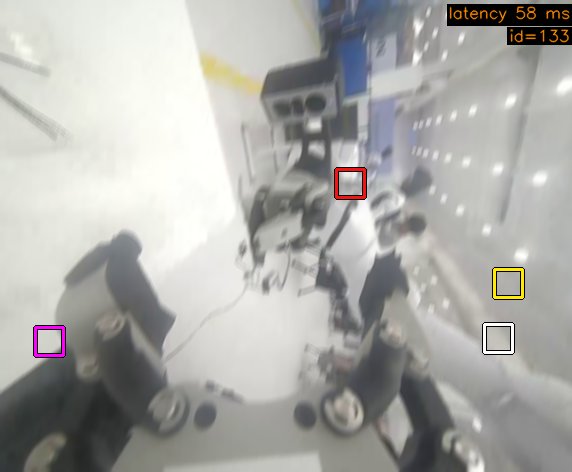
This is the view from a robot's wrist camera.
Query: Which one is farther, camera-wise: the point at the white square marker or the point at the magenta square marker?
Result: the point at the white square marker
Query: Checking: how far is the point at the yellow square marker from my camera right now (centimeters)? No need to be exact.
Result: roughly 500 cm
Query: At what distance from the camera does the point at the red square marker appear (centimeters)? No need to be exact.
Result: roughly 30 cm
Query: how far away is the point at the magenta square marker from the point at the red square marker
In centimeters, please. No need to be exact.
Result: roughly 39 cm
